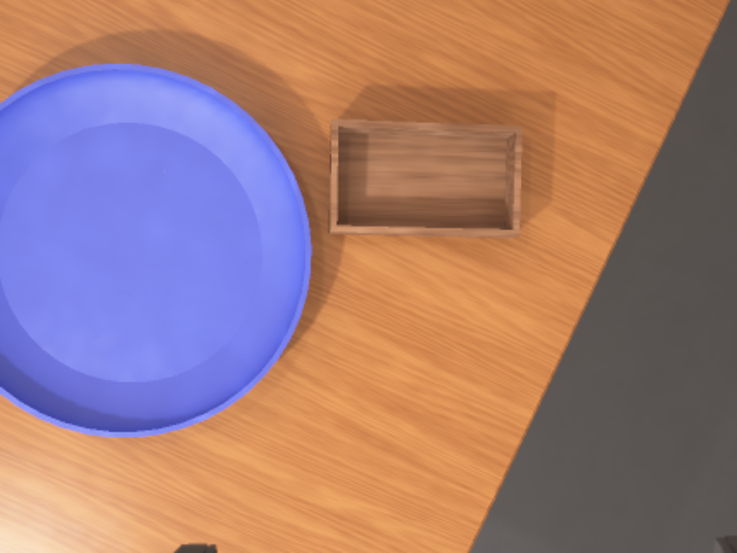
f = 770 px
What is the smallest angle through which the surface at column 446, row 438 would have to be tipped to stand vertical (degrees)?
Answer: ~90°
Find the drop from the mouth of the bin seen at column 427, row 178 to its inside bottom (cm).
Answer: ~1.8 centimetres
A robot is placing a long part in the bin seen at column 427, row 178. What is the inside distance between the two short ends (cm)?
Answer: ~8.9 centimetres
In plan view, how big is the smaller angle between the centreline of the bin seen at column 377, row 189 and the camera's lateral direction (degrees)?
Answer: ~1°
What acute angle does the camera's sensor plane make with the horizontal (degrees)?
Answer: ~5°
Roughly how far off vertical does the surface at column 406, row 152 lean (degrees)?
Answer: ~90°
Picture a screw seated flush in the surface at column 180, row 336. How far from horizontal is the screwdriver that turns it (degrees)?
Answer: ~90°
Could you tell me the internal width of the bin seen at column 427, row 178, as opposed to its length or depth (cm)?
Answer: ~4.9 centimetres
